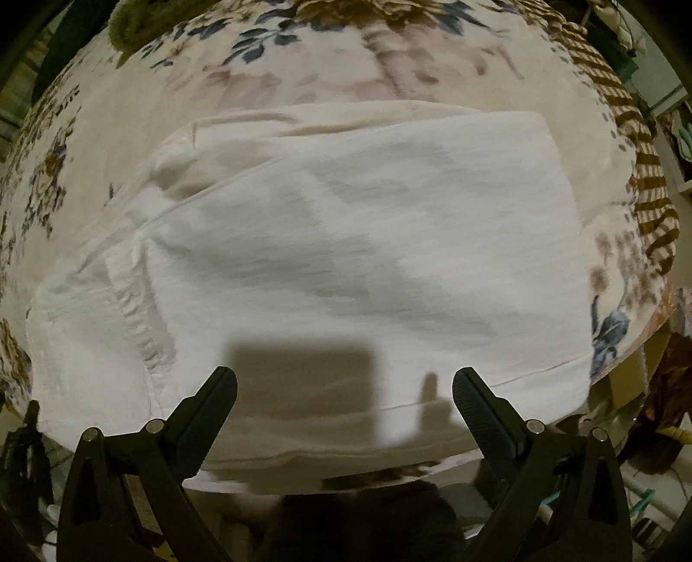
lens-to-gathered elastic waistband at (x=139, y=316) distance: 14.5 cm
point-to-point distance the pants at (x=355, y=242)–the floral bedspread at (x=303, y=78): 13.3 cm
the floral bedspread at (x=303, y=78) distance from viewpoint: 14.1 cm
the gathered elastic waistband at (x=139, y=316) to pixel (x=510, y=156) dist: 25.8 cm
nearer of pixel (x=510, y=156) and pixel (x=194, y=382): Pixel (x=510, y=156)
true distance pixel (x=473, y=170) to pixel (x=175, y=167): 17.2 cm
